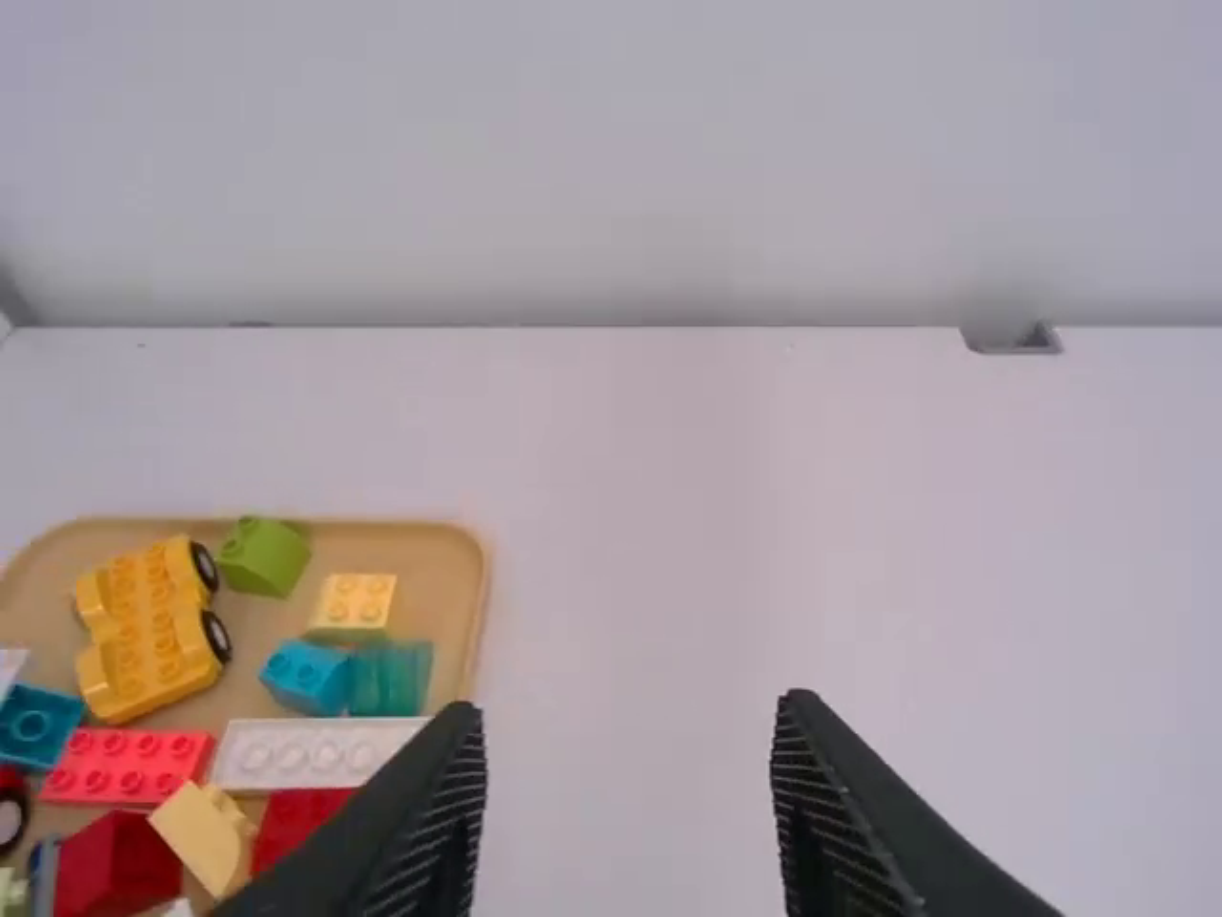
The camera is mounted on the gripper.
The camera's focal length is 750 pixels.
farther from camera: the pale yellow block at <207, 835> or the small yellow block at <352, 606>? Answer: small yellow block
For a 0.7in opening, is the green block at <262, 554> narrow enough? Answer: No
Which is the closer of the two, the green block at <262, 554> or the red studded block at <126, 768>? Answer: red studded block
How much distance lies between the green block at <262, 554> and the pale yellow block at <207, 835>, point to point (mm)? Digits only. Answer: 146
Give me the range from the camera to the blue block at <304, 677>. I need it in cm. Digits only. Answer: 33.8
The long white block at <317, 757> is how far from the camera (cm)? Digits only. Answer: 32.7
